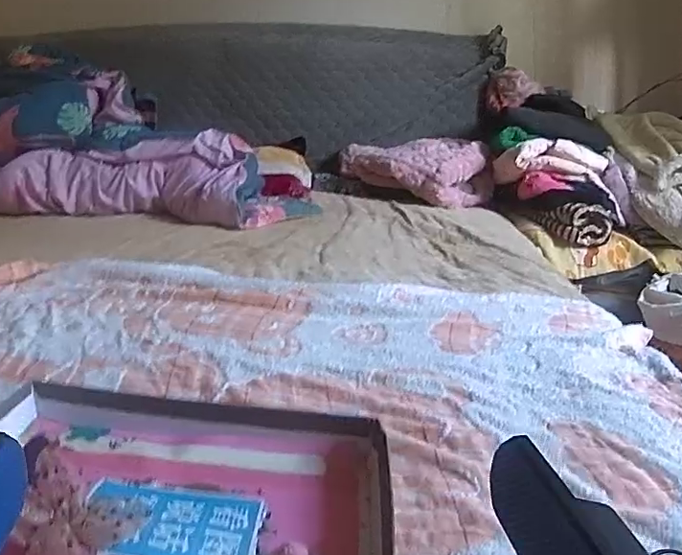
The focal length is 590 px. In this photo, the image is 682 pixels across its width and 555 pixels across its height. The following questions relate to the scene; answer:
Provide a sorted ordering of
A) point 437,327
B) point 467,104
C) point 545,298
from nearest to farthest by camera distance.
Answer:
1. point 437,327
2. point 545,298
3. point 467,104

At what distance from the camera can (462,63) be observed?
2120 millimetres

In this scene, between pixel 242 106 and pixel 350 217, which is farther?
pixel 242 106

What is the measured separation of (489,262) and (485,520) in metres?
0.823

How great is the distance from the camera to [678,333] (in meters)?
1.279

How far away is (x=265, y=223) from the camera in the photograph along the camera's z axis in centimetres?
142.9

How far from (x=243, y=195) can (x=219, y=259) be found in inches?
12.39

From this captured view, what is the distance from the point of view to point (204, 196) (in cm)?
135.5

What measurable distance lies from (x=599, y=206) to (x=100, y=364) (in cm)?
149.1

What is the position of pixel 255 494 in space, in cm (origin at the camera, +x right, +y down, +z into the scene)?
(-5.9, 15.7, 40.3)

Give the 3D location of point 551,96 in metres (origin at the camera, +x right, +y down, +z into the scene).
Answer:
(0.782, -0.651, 1.987)

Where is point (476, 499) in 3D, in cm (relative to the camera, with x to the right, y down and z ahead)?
(10.4, 16.3, 40.8)

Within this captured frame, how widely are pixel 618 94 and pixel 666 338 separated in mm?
1431

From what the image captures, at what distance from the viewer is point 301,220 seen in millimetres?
1500

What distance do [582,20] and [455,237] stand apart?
5.075 ft

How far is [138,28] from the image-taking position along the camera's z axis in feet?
7.206

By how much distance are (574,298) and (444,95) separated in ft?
4.478

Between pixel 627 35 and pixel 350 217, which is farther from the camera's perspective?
pixel 627 35

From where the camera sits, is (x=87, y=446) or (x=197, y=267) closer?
(x=87, y=446)

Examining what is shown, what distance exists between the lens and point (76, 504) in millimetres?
323

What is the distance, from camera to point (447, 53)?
2130 millimetres

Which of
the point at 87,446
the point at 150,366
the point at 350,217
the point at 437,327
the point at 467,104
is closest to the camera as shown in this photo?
the point at 87,446

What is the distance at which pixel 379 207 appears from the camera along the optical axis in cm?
173.7
